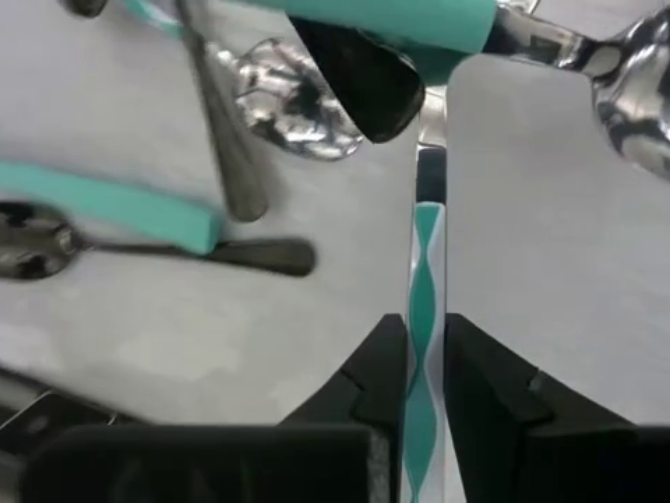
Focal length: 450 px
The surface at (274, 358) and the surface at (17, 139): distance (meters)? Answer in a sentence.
distance from the surface at (274, 358) to the surface at (17, 139) is roughly 0.156 m
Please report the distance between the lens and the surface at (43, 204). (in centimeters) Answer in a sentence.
The camera sees the surface at (43, 204) at a depth of 22.4 cm.
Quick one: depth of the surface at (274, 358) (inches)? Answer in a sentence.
The distance from the camera to the surface at (274, 358) is 8.6 in.
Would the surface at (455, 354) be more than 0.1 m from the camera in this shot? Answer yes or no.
No
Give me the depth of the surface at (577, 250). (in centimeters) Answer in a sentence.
The z-distance from the camera to the surface at (577, 250) is 16.7 cm.
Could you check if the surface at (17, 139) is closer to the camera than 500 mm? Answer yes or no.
Yes
